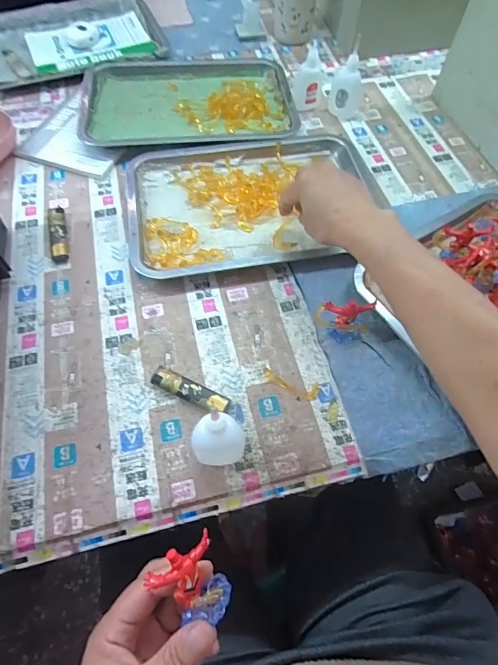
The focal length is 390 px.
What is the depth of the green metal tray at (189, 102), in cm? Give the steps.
Edge pixels: (80, 109), (293, 102)
Real size ~ 32.1 cm
Apparent size = sqrt((293 - 80)**2 + (109 - 102)**2) = 213 px
Distance = focal length * real size / apparent size = 390 * 32.1 / 213 = 58.8 cm
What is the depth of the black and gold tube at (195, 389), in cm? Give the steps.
Edge pixels: (153, 373), (227, 410)
Real size ~ 8.0 cm
Apparent size = sqrt((227 - 153)**2 + (410 - 373)**2) = 83 px
Distance = focal length * real size / apparent size = 390 * 8.0 / 83 = 37.6 cm
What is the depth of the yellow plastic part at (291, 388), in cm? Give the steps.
Edge pixels: (264, 377), (318, 394)
Real size ~ 5.6 cm
Apparent size = sqrt((318 - 264)**2 + (394 - 377)**2) = 57 px
Distance = focal length * real size / apparent size = 390 * 5.6 / 57 = 38.3 cm
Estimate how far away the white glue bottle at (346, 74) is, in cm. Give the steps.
Edge pixels: (359, 37), (343, 120)
Real size ~ 12.2 cm
Apparent size = sqrt((359 - 343)**2 + (120 - 37)**2) = 85 px
Distance = focal length * real size / apparent size = 390 * 12.2 / 85 = 56.0 cm
